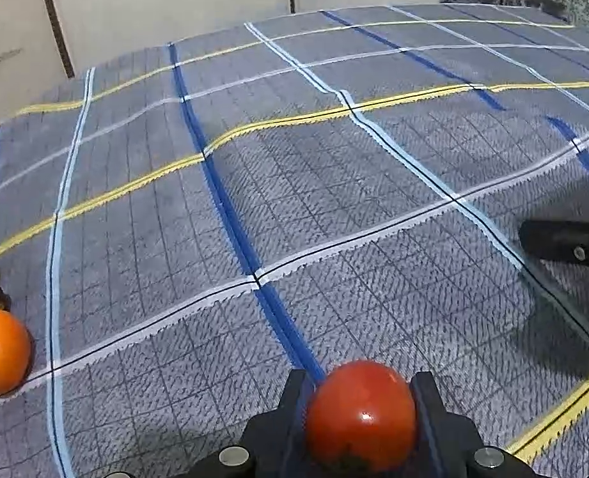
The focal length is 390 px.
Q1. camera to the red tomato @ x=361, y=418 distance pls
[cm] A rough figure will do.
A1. 9

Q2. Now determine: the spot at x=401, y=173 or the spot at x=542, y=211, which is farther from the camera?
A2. spot at x=401, y=173

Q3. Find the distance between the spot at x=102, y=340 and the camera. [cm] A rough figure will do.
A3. 15

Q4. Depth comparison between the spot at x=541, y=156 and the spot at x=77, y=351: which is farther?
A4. spot at x=541, y=156

